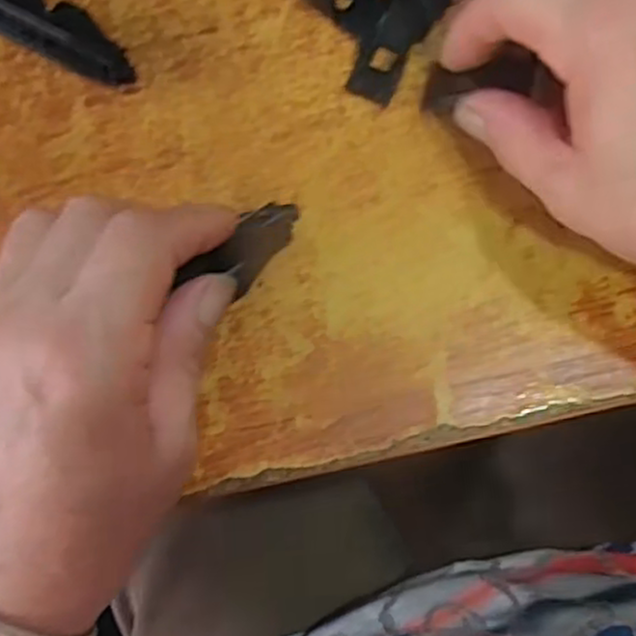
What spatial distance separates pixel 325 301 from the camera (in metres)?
0.284

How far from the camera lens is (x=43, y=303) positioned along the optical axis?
0.684 feet

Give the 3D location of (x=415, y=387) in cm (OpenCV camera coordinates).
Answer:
(3.5, 2.6, 27.6)

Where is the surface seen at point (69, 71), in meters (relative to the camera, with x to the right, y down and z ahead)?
(-0.098, -0.096, 0.307)

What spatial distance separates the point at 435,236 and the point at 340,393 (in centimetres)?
6.9

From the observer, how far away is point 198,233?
0.781 feet

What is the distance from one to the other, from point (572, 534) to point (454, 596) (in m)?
0.128

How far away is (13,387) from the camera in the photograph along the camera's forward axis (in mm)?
202

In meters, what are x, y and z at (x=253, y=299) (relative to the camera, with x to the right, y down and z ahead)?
(-0.024, -0.006, 0.284)

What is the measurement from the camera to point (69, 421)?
198mm

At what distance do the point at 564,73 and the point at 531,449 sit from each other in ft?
0.963

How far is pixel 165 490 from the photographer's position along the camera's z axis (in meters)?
0.228

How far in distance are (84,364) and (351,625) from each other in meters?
0.247

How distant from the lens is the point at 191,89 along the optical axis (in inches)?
11.93

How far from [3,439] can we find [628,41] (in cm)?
19.8

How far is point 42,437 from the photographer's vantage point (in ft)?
0.657

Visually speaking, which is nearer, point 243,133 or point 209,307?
point 209,307

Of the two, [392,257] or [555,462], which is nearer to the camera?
[392,257]

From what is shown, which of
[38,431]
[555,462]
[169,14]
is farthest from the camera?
[555,462]

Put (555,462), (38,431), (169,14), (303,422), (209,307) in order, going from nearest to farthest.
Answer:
(38,431), (209,307), (303,422), (169,14), (555,462)

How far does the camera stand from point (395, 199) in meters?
0.292

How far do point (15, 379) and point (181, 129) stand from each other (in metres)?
0.136
